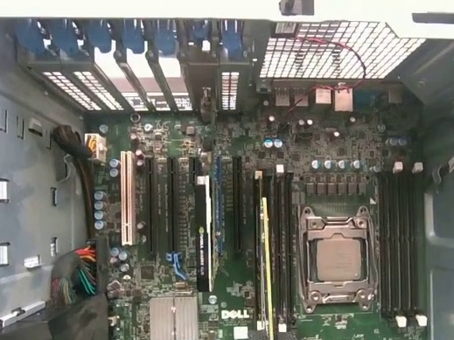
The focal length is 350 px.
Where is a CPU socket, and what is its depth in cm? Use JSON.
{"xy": [334, 245], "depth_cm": 33.2}
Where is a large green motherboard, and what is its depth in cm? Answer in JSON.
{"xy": [336, 155], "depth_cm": 34.1}
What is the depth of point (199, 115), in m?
0.333
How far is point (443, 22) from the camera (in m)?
0.210
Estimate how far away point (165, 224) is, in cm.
32.8
